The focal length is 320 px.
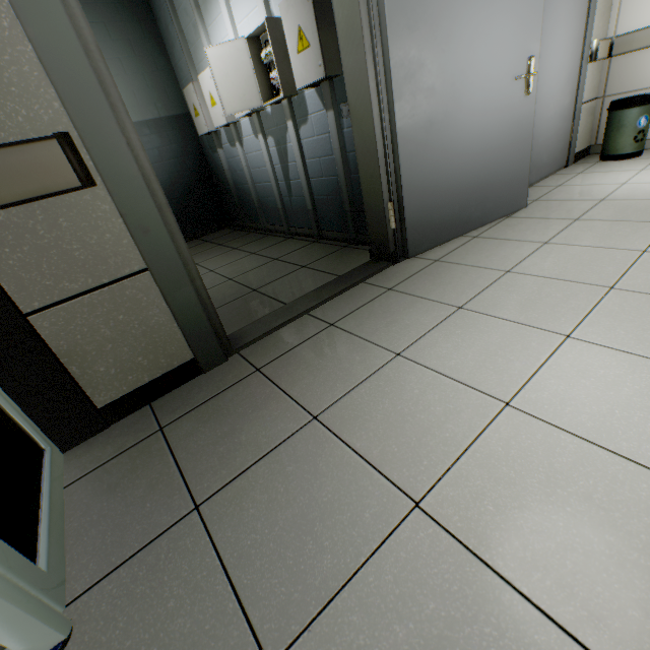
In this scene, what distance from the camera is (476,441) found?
105 centimetres

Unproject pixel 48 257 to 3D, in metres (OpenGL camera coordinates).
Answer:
(-1.06, 0.26, -1.25)

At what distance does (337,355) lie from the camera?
1618 mm

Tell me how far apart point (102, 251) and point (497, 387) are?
167cm

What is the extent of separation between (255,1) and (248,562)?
375cm

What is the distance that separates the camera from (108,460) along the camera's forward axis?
1347 mm

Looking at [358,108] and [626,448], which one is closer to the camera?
[626,448]

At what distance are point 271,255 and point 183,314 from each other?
192 cm

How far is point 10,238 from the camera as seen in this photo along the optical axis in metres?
1.17

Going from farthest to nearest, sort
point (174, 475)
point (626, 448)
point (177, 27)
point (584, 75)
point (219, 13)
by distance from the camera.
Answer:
1. point (177, 27)
2. point (584, 75)
3. point (219, 13)
4. point (174, 475)
5. point (626, 448)

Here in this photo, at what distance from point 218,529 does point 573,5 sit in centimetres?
475

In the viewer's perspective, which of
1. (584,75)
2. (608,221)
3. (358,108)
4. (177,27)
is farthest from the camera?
(177,27)

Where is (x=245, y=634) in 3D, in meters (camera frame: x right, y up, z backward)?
(-0.19, -0.72, -0.76)

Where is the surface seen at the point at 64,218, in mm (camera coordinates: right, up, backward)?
(-1000, 407, -1247)

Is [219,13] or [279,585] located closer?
[279,585]

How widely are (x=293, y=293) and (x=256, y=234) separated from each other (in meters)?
2.34

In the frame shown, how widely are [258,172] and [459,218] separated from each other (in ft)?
8.22

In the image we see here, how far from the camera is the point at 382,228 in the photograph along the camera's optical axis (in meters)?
2.34

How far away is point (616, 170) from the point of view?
3.27m

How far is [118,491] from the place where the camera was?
1.20 meters

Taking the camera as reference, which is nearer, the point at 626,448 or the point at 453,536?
the point at 453,536

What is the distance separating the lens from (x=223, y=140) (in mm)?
4176

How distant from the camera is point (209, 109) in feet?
12.3
